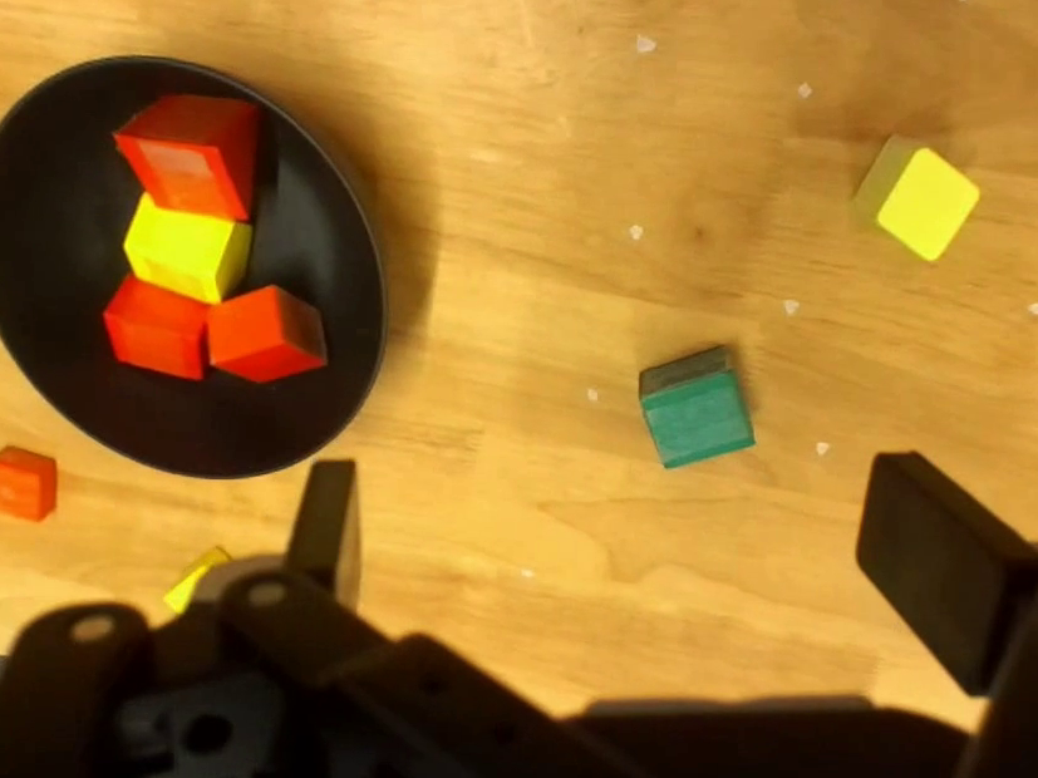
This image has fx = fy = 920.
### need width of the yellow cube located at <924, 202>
About 4.0 centimetres across.

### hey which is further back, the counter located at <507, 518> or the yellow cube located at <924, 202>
That would be the counter.

